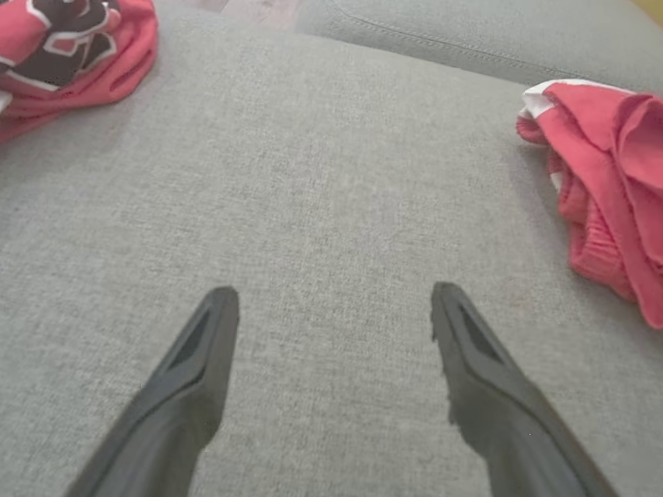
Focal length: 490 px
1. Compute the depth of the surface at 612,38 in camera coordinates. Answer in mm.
Roughly 600 millimetres.
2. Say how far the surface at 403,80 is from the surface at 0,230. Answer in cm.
That's roughly 25.6 centimetres.
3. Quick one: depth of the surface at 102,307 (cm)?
It's roughly 16.5 centimetres from the lens.
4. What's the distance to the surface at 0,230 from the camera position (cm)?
Depth: 18.0 centimetres.
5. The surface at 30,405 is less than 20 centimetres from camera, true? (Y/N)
Y
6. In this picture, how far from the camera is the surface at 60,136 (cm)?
It's 22.3 centimetres away.
